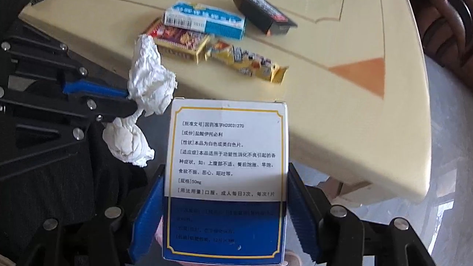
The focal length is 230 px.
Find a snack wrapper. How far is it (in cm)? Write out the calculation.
Location: (251, 64)
Endpoints: (208, 47), (283, 76)
Apparent span = √((283 − 208)² + (76 − 47)²) = 80 px
True span ≈ 10.1 cm
Distance = focal length × true span / apparent span = 230 × 10.1 / 80 = 29.0 cm
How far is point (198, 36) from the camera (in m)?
0.294
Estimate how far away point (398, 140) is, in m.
0.246
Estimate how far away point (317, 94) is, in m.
0.279
